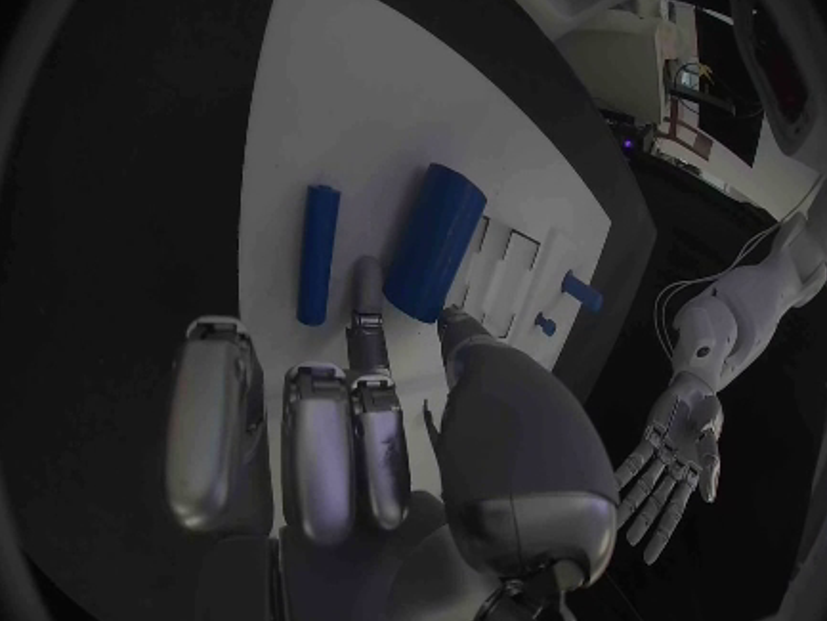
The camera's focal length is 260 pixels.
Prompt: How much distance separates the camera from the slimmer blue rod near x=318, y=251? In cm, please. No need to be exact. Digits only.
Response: 10

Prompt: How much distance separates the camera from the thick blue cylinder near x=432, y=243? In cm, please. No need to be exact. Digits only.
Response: 11

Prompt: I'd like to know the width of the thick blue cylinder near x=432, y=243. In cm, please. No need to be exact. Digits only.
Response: 3

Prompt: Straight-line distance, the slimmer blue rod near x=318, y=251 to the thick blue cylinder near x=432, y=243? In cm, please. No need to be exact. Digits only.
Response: 5

